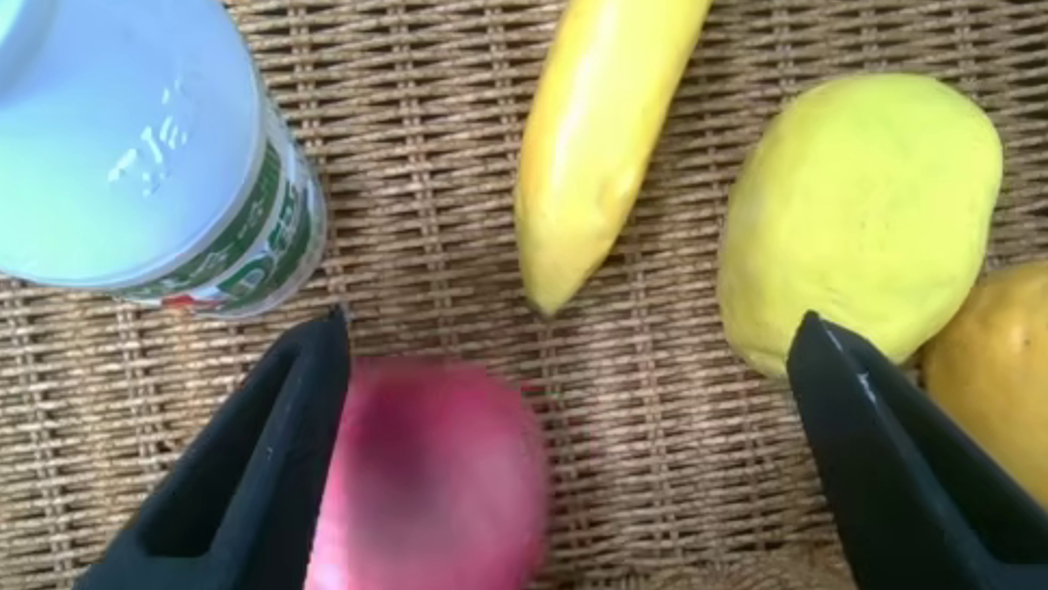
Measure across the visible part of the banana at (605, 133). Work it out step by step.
Actual span ≈ 3.3 cm
Edge pixels: (533, 105), (651, 152)
Apparent span = sqrt((651 - 533)^2 + (152 - 105)^2) = 127 px
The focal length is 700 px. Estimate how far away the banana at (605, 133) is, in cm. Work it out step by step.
Distance from the camera = focal length * actual span / apparent span = 700 * 3.3 / 127 = 18.2 cm
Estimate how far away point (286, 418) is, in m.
0.09
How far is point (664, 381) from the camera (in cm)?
21.1
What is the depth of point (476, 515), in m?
0.15
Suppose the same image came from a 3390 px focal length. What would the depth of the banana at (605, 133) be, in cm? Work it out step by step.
Distance from the camera = focal length * actual span / apparent span = 3390 * 3.3 / 127 = 88.1 cm
